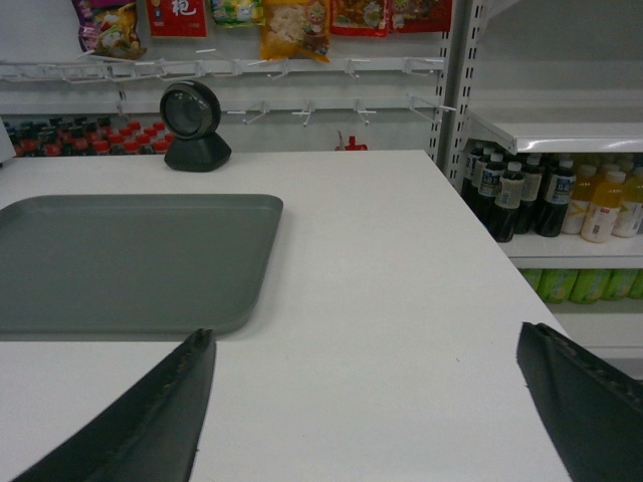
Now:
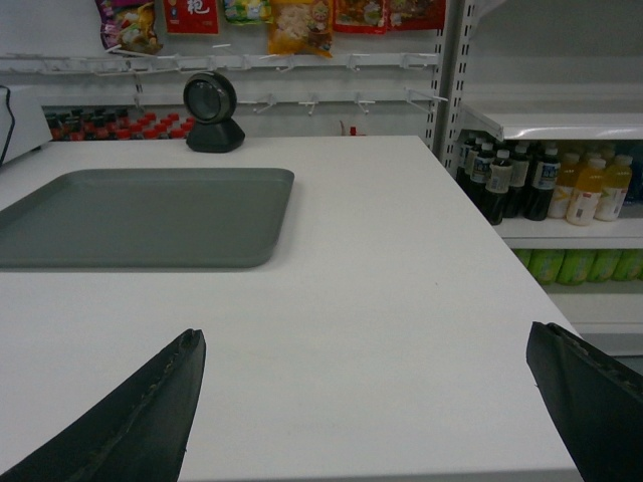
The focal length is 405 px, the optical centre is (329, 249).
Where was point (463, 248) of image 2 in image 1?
[487, 304]
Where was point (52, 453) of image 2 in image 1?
on the gripper
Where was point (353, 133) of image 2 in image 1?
[352, 142]
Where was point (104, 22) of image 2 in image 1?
[83, 24]
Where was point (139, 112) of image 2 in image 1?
[122, 121]
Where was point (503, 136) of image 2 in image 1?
[516, 148]
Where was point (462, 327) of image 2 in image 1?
[497, 434]
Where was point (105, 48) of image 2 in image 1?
[83, 53]
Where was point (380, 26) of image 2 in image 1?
[381, 28]
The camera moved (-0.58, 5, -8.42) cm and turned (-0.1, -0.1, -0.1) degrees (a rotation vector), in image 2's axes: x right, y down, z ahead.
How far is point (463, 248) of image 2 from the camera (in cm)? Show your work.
In image 1: (487, 304)
Lens distortion: small
With the camera's turn undone = (487, 304) rotated by (0.1, 0.1, 0.1) degrees = (488, 304)
Disparity in y = 304 - 248 = 56 px
Pixels from centre = 304 - 249 = 55 px
Depth = (focal length * move down - pixels from centre * move ahead) / disparity = (405 * 5 - 55 * (-8.42)) / 56 = (2025 - (-463.1)) / 56 = 2488.1 / 56 = 44.4 cm
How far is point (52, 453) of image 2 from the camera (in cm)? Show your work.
In image 1: it moves with the camera, so can't triangulate
Depth by eye ~ 6.2 cm
